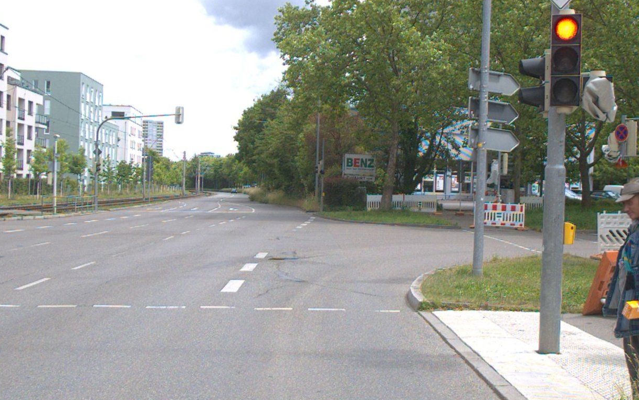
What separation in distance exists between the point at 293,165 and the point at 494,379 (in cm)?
5902

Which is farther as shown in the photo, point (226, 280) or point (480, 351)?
point (226, 280)

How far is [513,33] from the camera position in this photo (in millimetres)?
39872

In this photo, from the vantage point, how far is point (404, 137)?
53.1 m

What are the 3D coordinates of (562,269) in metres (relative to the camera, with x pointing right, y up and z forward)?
(4.48, -1.22, 15.65)

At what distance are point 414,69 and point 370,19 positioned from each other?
3484 mm

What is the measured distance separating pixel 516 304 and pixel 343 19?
3334cm

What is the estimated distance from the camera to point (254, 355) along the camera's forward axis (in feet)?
26.6

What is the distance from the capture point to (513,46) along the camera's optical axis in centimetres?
4771

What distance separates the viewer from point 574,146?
6011 centimetres

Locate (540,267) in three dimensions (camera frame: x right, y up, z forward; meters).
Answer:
(4.12, -1.20, 15.82)

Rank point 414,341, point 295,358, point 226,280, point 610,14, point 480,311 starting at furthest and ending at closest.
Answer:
point 610,14
point 226,280
point 480,311
point 414,341
point 295,358

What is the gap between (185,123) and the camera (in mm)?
53080

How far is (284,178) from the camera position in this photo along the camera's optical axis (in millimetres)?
79593

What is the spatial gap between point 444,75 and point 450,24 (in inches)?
99.6

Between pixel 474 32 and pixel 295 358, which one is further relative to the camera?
pixel 474 32

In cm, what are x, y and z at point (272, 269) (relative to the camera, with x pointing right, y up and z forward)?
(-88, -126, 1607)

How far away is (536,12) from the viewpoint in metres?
37.0

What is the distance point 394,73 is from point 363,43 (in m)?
2.77

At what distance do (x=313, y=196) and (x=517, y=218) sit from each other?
22.2 metres

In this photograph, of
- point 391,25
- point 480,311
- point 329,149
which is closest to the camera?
point 480,311

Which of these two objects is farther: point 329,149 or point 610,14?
point 329,149

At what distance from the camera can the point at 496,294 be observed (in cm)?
1183
